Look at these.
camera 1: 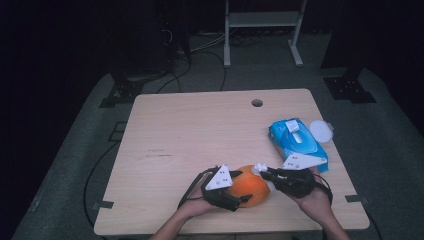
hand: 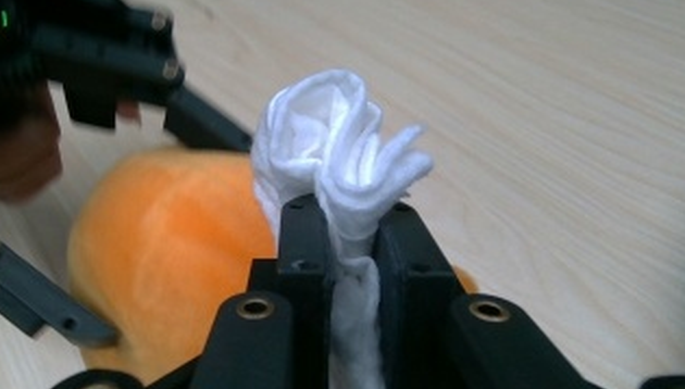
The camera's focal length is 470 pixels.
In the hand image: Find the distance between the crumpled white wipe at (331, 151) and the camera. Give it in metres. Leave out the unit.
0.097
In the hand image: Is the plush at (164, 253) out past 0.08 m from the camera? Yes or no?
yes
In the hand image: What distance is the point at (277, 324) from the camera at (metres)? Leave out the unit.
0.064
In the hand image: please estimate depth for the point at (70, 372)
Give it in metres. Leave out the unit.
0.199
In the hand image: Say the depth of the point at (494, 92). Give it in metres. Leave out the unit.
0.337
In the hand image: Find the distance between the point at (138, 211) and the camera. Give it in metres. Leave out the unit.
0.126
